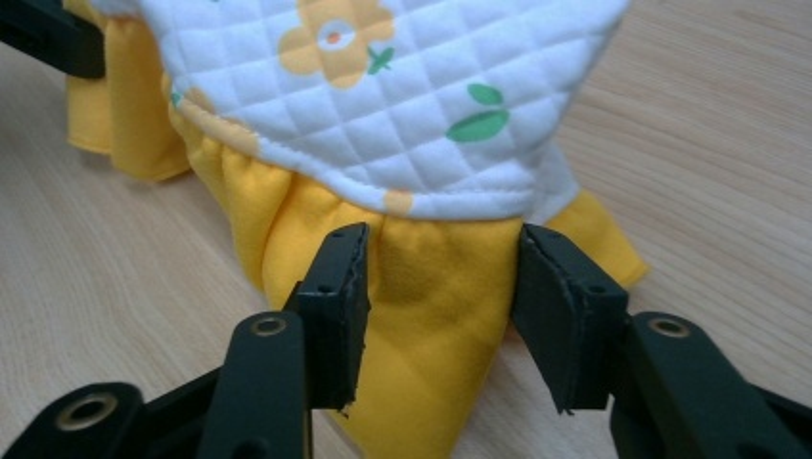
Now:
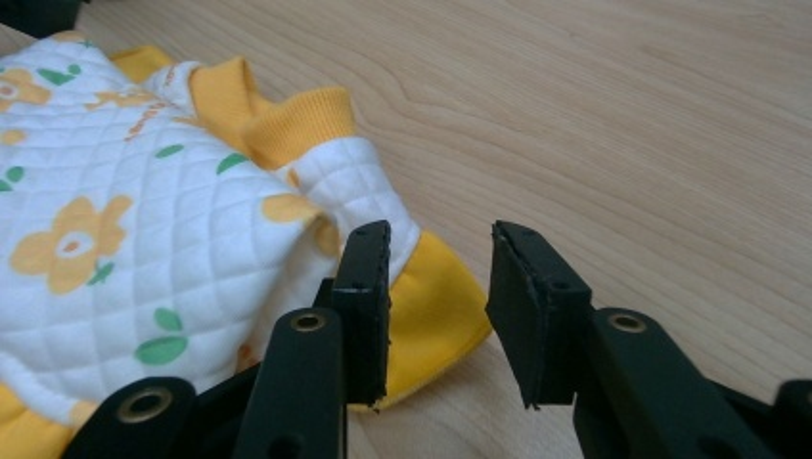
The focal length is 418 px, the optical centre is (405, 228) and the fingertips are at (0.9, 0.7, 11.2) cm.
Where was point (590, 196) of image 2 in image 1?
[705, 156]
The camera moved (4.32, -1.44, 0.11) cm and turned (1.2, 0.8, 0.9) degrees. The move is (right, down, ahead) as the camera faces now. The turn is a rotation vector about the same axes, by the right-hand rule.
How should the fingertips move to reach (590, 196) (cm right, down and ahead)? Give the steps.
Match in image 1: (705, 156)
Lens distortion: small
Corrected for the turn = (705, 156) rotated by (-1.2, -0.8, -0.9) degrees = (694, 161)
Parallax in x = 694 - 590 = 104 px
Pixels from centre = 694 - 405 = 289 px
Depth = (focal length * move right - pixels from centre * move ahead) / parallax = (418 * 4.32 - 289 * 0.11) / 104 = (1805.76 - 31.79) / 104 = 1773.97 / 104 = 17.1 cm
Right of the camera = (x - centre x) * depth / focal length = (590 - 405) * 17.1 / 418 = 7.6 cm
Down from the camera = (y - centre y) * depth / focal length = (196 - 228) * 17.1 / 418 = -1.3 cm
Offset = (right, down, depth) - fingertips = (7.6, -1.3, 17.1) - (0.9, 0.7, 11.2) = (6.7, -2.0, 5.9) cm
Between the fingers? no
